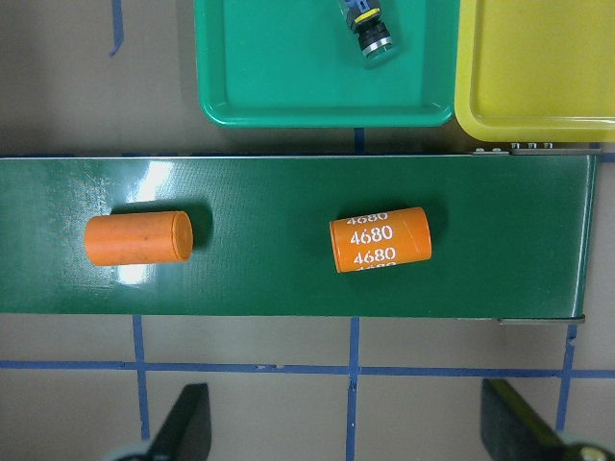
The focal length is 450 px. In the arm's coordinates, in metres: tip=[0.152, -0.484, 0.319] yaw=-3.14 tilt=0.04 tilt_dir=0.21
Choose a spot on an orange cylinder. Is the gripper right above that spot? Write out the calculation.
Orange cylinder: pixel (391, 237)
Where the gripper would land: (335, 266)
Offset right in the image ≈ 0.048 m
Offset up in the image ≈ 0.024 m
Image right, in the arm's axes = (cos(yaw), sin(yaw)) = (cos(-3.14), sin(-3.14)) = (-1.000, -0.002)
Image up, in the arm's axes = (-sin(yaw), cos(yaw)) = (0.002, -1.000)
Move = offset right × image right + offset up × image up = 0.048 × (-1.000, -0.002) + 0.024 × (0.002, -1.000) = (-0.048, -0.024) m
Target = tip + move = (0.152, -0.484) + (-0.048, -0.024) = (0.104, -0.508) m
Distance to move = √((-0.048)² + (-0.024)²) = 0.054 m
Lined up (within 0.02 m)? 0.054 ≥ 0.02, so no
